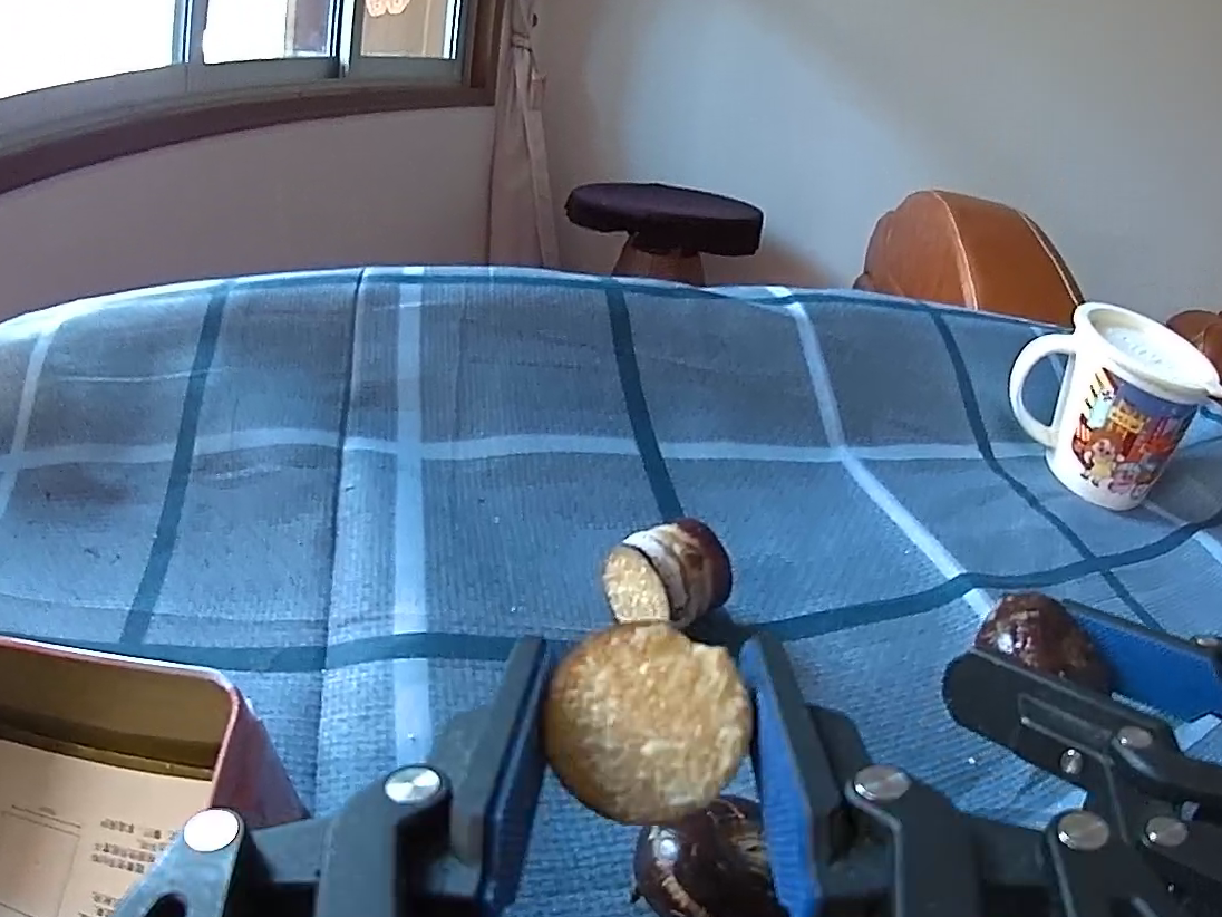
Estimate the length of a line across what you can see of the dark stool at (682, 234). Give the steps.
Real span ≈ 56.6 cm
Endpoints: (570, 220), (758, 244)
Apparent span = √((758 − 570)² + (244 − 220)²) = 190 px
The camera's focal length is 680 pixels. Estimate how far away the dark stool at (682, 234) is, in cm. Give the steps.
Distance from the camera = focal length × real span / apparent span = 680 × 56.6 / 190 = 202.6 cm
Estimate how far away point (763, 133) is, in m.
2.141
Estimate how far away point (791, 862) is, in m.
0.074
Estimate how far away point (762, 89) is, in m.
2.061
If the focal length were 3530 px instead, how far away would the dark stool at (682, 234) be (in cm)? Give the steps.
Distance from the camera = focal length × real span / apparent span = 3530 × 56.6 / 190 = 1051.6 cm
